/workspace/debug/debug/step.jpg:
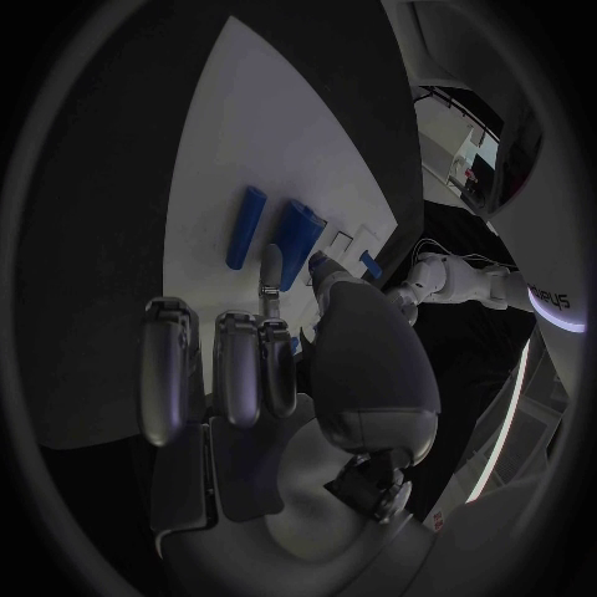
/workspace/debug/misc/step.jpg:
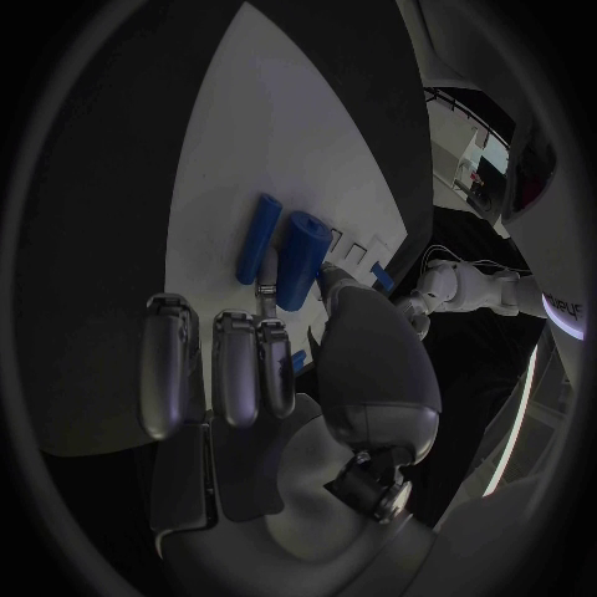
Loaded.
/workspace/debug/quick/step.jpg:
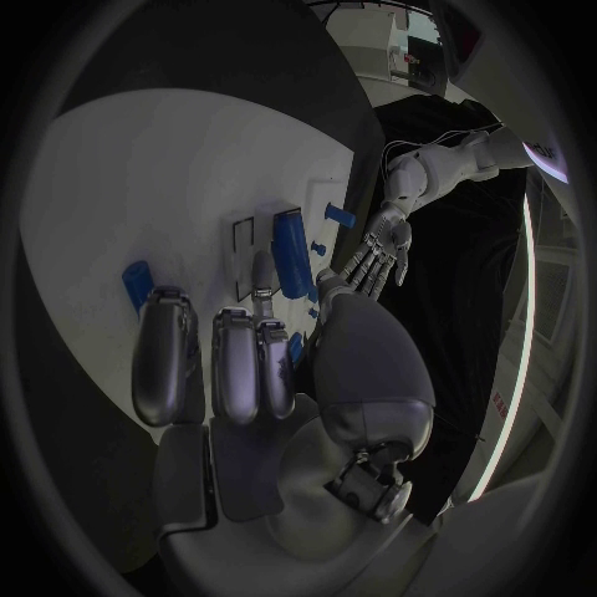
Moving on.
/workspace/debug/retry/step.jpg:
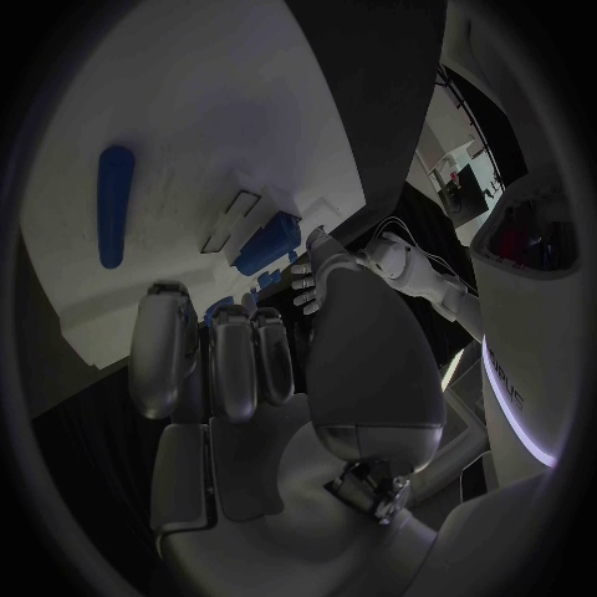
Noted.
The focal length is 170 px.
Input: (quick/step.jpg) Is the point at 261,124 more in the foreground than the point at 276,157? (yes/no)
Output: yes
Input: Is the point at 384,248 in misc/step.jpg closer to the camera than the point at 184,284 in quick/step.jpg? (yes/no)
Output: no
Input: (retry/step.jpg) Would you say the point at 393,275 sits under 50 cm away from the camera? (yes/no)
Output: yes
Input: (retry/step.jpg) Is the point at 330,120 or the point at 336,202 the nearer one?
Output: the point at 330,120
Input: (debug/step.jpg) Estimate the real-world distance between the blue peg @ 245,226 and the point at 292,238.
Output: 3.6 cm
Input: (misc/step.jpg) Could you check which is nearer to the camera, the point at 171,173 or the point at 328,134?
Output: the point at 171,173
